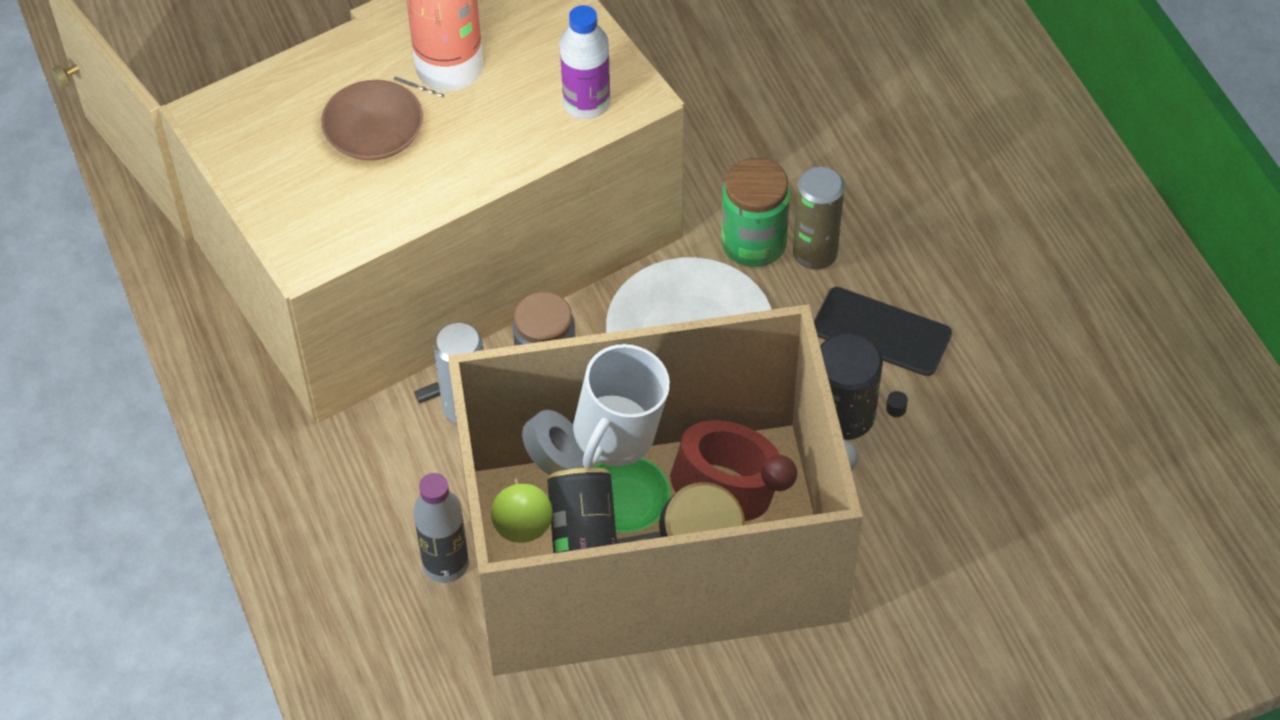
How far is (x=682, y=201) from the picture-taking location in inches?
108.05

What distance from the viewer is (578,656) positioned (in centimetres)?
247.2

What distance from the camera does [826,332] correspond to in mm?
2707

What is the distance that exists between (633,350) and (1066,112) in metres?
0.78

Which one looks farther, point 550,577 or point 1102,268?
point 1102,268

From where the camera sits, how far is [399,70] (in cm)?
263.2

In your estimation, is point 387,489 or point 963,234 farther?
point 963,234

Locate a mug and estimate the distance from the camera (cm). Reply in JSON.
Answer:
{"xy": [620, 405], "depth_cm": 247.4}

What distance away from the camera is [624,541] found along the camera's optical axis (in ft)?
8.11

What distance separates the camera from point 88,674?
11.091 feet

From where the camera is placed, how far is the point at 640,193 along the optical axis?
267.7 cm

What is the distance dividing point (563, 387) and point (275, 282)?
32.1 centimetres

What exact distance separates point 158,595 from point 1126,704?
1567 millimetres

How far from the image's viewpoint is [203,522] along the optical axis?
3520 millimetres

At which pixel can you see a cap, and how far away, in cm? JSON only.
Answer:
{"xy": [896, 404], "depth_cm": 263.8}

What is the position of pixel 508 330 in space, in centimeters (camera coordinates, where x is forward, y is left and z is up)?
(272.3, 15.1, 3.4)

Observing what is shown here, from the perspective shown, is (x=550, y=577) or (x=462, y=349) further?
(x=462, y=349)

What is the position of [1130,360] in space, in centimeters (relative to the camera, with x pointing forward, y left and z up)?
(269.2, -55.8, -0.1)

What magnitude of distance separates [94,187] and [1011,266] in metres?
1.10
